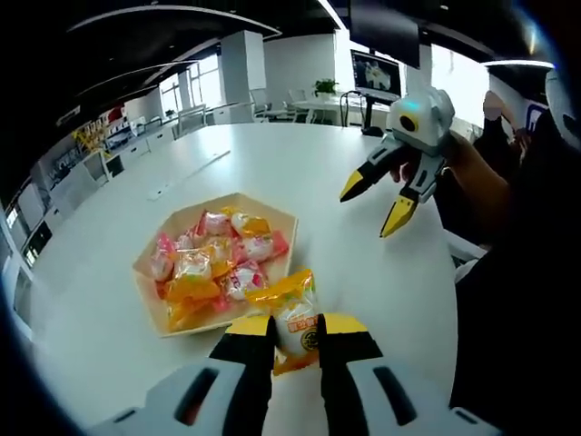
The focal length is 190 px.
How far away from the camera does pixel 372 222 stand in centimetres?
26.6

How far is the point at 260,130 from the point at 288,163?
442mm

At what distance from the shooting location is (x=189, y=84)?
13.054ft

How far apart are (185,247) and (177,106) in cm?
666.2

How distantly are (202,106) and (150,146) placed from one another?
0.94m

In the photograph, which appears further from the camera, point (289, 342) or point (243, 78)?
point (243, 78)

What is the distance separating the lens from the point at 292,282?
0.375 ft

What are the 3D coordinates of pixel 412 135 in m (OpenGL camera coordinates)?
(0.139, 0.102, -0.181)

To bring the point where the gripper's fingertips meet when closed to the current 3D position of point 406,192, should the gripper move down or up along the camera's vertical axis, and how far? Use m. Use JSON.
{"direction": "up", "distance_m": 0.085}

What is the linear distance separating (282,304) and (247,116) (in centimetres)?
362.4

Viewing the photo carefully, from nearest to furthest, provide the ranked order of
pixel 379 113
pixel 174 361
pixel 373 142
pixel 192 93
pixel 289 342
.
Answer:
pixel 289 342
pixel 174 361
pixel 373 142
pixel 379 113
pixel 192 93

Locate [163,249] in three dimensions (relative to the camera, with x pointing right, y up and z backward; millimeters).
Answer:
(-146, -31, -174)

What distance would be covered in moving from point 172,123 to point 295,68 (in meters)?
3.01

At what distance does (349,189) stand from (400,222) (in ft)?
0.29

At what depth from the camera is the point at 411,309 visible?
15.7 cm

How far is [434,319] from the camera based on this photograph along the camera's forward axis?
142 mm

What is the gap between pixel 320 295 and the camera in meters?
0.18

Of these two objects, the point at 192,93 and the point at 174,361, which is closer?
the point at 174,361

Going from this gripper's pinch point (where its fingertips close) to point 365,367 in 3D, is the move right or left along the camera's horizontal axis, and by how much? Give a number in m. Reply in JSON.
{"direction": "right", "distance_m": 0.028}

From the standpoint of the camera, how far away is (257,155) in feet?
1.64

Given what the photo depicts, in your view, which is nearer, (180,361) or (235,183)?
(180,361)

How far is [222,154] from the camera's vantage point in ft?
1.75

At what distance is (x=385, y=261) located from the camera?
210 mm

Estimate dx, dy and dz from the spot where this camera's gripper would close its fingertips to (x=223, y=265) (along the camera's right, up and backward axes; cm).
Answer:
(-6.9, 0.7, -5.3)

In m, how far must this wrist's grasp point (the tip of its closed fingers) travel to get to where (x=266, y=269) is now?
0.07

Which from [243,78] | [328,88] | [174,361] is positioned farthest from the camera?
[243,78]

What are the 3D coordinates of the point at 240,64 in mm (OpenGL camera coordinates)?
(-1177, 3287, -2898)
